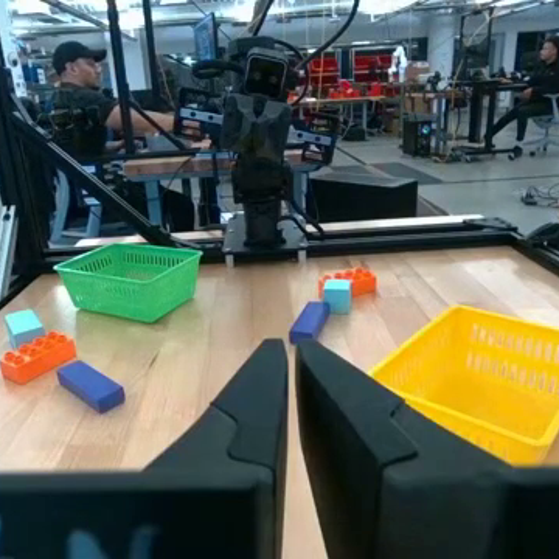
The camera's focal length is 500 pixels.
if the hand moves 60 centimetres straight ahead, does it still fall short of the orange block at (48, 351)
Answer in JSON.
=> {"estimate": false}
Camera view: the orange block at (48, 351) left or right of the gripper? Answer in JSON.
=> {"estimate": "left"}
